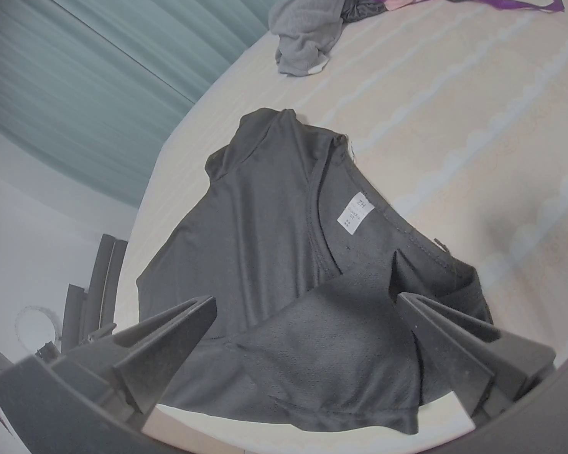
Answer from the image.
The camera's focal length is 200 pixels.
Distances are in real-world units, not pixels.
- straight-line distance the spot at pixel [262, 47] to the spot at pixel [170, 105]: 1061 mm
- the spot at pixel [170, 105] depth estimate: 1280 mm
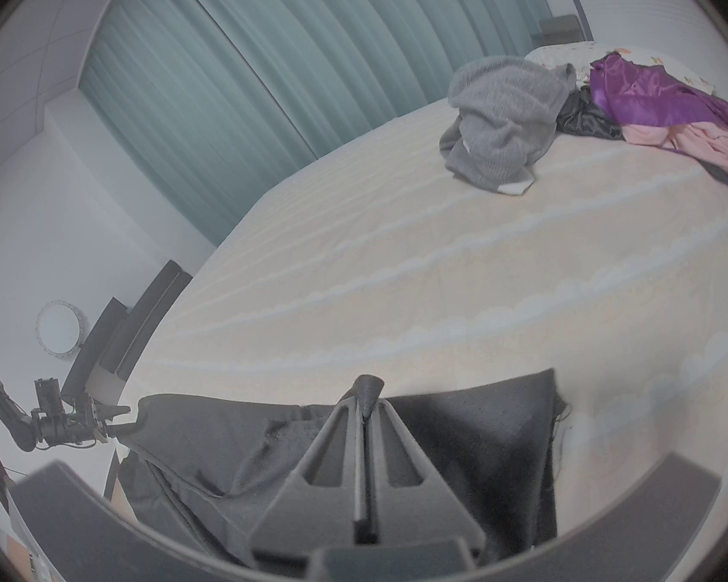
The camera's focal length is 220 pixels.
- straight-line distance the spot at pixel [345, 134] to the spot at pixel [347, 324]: 1395 mm
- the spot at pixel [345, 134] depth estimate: 1177 mm
